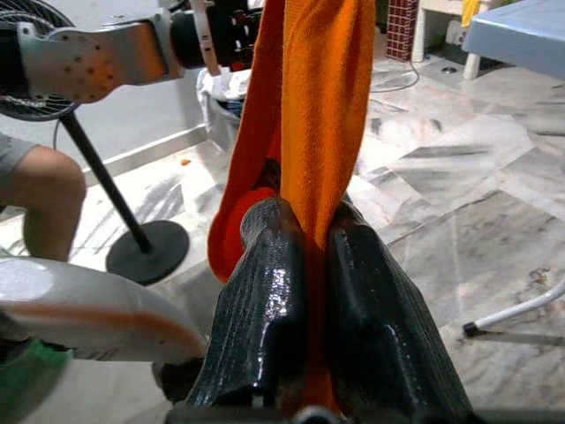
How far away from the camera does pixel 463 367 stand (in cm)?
83.5

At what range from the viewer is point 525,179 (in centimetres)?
123.0

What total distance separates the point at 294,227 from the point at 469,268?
1.09m

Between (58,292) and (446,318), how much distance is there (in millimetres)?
874

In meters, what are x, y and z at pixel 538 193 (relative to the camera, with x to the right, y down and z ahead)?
(0.845, -0.049, 1.174)

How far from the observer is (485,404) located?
0.78m

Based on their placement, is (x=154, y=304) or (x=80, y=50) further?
(x=154, y=304)

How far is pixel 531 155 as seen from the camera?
4.323ft

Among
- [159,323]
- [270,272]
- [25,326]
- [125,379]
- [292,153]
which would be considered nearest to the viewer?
[270,272]

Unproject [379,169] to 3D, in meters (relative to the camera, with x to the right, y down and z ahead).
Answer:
(0.377, -0.153, 1.391)

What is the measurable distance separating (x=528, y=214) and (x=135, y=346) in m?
1.18

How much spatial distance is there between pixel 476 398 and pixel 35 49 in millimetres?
972

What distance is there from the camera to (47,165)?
76.9 cm

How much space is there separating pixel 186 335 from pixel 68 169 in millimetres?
531

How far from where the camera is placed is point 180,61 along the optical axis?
0.31 metres

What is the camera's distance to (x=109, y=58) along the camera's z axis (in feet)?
0.98

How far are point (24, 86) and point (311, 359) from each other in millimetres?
335

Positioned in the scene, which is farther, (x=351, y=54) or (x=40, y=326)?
(x=40, y=326)

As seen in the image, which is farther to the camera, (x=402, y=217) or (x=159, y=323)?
(x=402, y=217)

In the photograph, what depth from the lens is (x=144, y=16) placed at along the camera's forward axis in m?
0.30

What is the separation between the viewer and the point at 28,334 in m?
0.36

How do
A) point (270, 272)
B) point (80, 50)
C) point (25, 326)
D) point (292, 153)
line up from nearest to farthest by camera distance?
point (270, 272) < point (292, 153) < point (80, 50) < point (25, 326)

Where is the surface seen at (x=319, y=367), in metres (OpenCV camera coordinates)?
(0.007, 0.030, 0.068)
